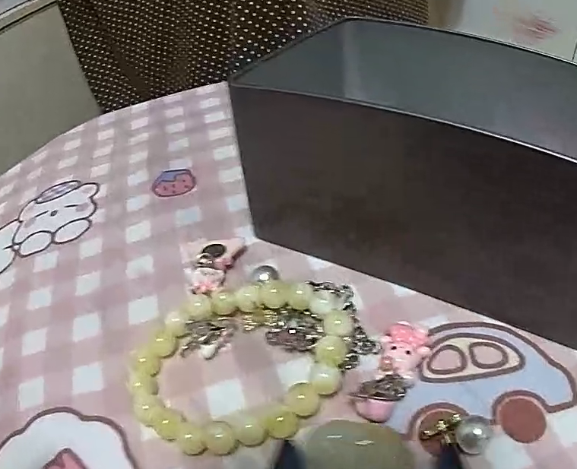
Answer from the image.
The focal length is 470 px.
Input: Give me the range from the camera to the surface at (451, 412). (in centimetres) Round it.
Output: Approximately 13 cm.
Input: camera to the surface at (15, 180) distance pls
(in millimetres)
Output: Approximately 276 mm.
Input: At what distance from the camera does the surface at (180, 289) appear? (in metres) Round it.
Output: Approximately 0.18 m.
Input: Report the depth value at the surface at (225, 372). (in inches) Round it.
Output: Approximately 6 in.
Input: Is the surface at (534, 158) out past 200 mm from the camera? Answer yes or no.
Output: No.
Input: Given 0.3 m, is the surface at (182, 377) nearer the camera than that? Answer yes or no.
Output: Yes.
